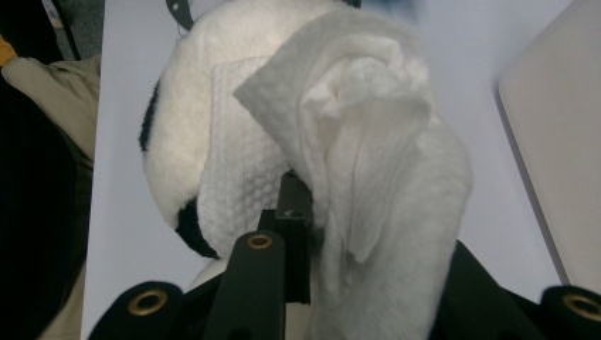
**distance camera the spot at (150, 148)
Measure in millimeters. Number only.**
131

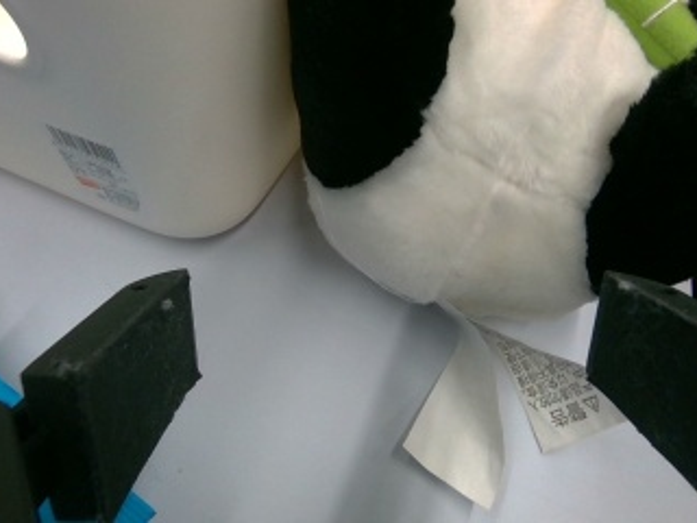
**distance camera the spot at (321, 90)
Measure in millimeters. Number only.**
129

